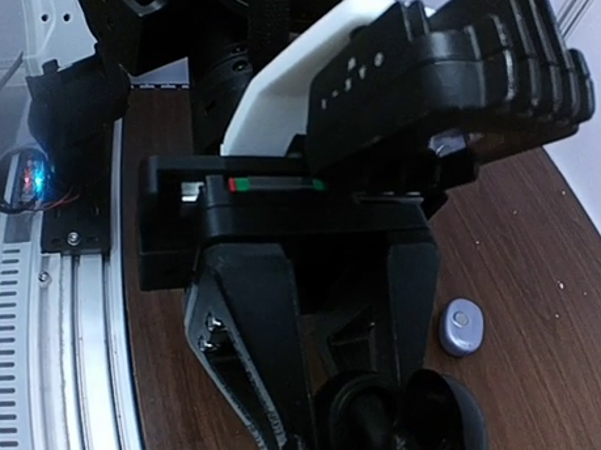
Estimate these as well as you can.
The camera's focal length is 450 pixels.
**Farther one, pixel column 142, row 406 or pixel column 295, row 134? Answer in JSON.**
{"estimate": "pixel column 142, row 406"}

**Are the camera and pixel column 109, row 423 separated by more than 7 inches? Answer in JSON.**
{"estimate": true}

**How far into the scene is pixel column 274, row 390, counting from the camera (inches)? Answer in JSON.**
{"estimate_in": 4.1}

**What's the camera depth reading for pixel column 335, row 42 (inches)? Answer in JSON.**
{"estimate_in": 3.2}

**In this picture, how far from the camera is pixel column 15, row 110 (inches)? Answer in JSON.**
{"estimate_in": 18.4}

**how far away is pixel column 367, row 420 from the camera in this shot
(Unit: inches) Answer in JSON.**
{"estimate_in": 4.0}

